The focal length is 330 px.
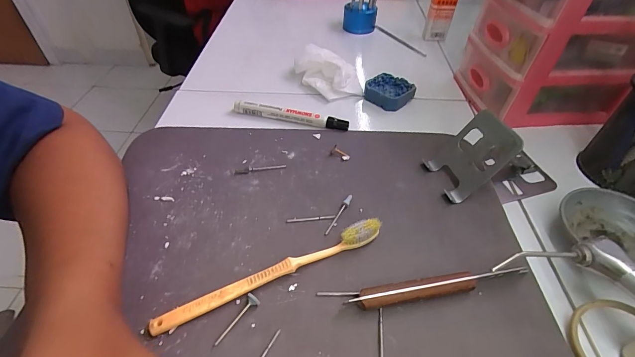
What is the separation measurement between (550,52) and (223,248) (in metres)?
0.374

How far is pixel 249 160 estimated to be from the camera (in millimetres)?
348

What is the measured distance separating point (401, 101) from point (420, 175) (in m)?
0.124

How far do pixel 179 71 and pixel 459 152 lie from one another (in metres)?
1.282

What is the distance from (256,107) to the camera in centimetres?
40.0

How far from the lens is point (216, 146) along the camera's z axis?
362 millimetres

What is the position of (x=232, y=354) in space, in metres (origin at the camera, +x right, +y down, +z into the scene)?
(-0.057, 0.118, 0.218)

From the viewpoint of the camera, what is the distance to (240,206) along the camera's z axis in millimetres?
306

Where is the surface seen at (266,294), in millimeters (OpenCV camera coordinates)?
(-39, 88, 247)

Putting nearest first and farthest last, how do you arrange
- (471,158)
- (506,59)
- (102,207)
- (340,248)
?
(102,207) < (340,248) < (471,158) < (506,59)

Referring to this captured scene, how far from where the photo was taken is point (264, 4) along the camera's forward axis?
0.691 meters

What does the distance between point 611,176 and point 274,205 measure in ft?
1.106

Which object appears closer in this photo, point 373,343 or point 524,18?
point 373,343

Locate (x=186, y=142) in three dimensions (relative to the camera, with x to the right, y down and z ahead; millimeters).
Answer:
(-147, -41, 365)

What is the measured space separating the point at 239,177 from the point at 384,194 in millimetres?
148

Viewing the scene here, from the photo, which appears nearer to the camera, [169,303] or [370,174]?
[169,303]

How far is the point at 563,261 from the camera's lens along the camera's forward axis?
27.1 centimetres

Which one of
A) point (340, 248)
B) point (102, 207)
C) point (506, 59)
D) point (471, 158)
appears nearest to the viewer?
point (102, 207)

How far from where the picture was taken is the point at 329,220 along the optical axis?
11.65 inches

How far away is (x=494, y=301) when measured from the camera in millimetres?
249

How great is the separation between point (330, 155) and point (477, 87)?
8.60 inches

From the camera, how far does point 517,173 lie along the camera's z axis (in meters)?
0.343
